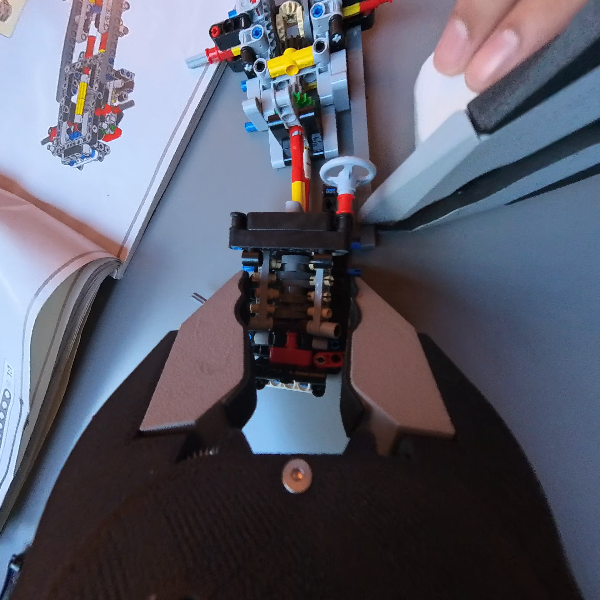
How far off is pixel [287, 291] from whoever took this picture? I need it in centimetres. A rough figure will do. Its depth is about 13 centimetres.
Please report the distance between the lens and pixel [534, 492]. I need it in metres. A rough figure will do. Roughly 0.05 metres.
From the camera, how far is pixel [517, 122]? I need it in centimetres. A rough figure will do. Around 8 centimetres.
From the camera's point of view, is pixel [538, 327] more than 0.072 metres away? Yes.
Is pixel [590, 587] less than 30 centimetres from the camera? Yes.
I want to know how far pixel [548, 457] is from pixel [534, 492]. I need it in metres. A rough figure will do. approx 0.14 metres
